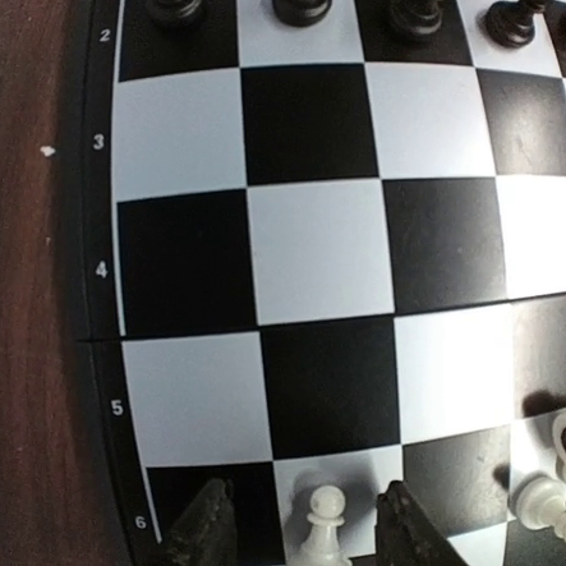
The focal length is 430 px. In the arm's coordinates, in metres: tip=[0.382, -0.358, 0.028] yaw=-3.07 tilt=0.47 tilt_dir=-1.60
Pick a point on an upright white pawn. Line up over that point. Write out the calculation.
Upright white pawn: at (326, 521)
Going straight down, the gripper lands at: (305, 495)
Offset right in the picture ≈ 0.006 m
Offset up in the picture ≈ -0.006 m
Picture right, in the arm's axes = (cos(yaw), sin(yaw)) = (cos(-3.07), sin(-3.07)) = (-0.997, -0.072)
Picture up, in the arm's axes = (-sin(yaw), cos(yaw)) = (0.072, -0.997)
Move = offset right × picture right + offset up × picture up = 0.006 × (-0.997, -0.072) + (-0.006) × (0.072, -0.997) = (-0.006, 0.006) m
Target = tip + move = (0.382, -0.358) + (-0.006, 0.006) = (0.376, -0.352) m
Distance to move = √((-0.006)² + 0.006²) = 0.008 m
Lined up before moving (within 0.02 m)? 0.008 < 0.02, so yes
